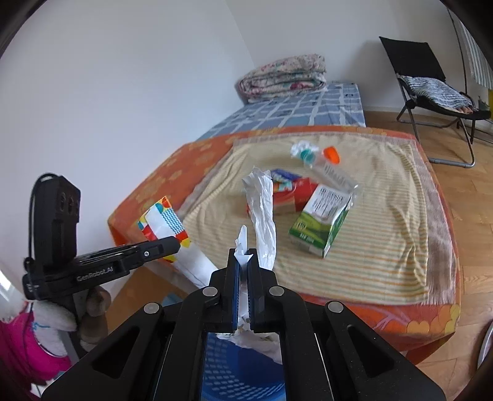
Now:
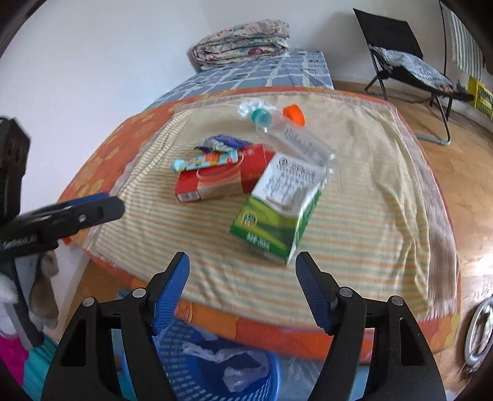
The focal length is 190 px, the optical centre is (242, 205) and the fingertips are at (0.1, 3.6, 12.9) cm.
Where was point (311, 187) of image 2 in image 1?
[340, 206]
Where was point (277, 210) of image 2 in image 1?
[319, 220]
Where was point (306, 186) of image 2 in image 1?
[337, 206]
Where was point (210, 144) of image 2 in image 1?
[271, 176]
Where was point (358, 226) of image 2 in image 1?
[373, 234]
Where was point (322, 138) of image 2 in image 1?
[352, 173]
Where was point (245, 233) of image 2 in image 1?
[299, 233]
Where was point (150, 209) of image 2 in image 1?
[224, 221]
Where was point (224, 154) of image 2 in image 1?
[282, 184]
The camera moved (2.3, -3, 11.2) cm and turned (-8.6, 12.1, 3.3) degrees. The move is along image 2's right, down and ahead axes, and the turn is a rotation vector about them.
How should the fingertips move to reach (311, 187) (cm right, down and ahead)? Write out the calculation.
In image 1: (340, 206)
Lens distortion: too large to triangulate
Depth ≈ 18.2 cm
Right of the camera ≈ 6.9 cm
Down from the camera ≈ -1.8 cm
Offset = (right, down, depth) - fingertips = (6.9, -1.8, 18.2) - (0.1, 3.6, 12.9) = (6.8, -5.4, 5.3) cm
Is that point where the fingertips would close? no
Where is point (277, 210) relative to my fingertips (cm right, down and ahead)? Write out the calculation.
In image 1: (319, 220)
Lens distortion: small
Corrected for the turn = (319, 220) rotated by (8.6, -12.1, -3.3) degrees = (275, 188)
Shift in y = 188 - 210 = -22 px
Pixels from centre = 188 - 205 = -17 px
Depth = (focal length * move down - pixels from centre * move ahead) / shift = (190 * (-3) - (-17) * 11.2) / (-22) = (-570 - (-190.4)) / (-22) = -379.6 / (-22) = 17.3 cm
Right of the camera = (x - centre x) * depth / focal length = (277 - 242) * 17.3 / 190 = 3.2 cm
Down from the camera = (y - centre y) * depth / focal length = (210 - 205) * 17.3 / 190 = 0.5 cm
Offset = (right, down, depth) - fingertips = (3.2, 0.5, 17.3) - (0.1, 3.6, 12.9) = (3.1, -3.1, 4.4) cm
Is that point where the fingertips would close? no
